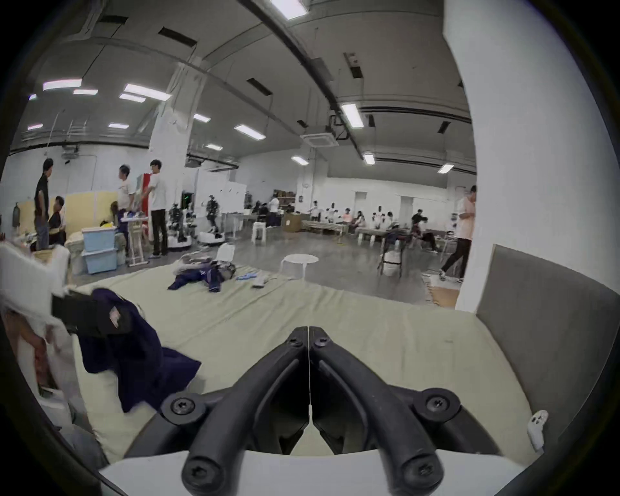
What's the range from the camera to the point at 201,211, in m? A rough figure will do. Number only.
3.84
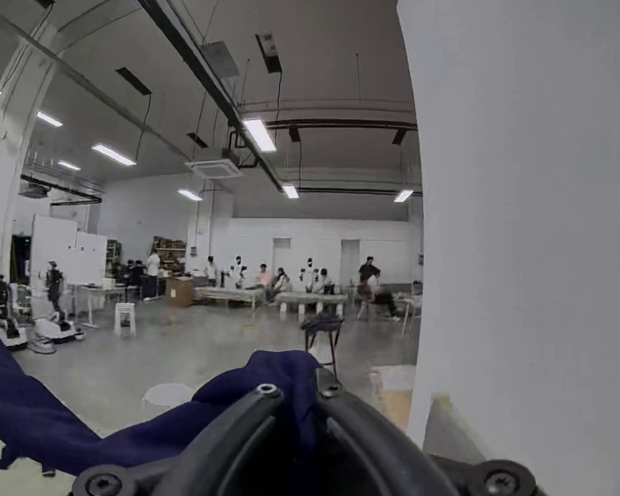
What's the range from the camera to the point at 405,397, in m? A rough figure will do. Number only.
2.39
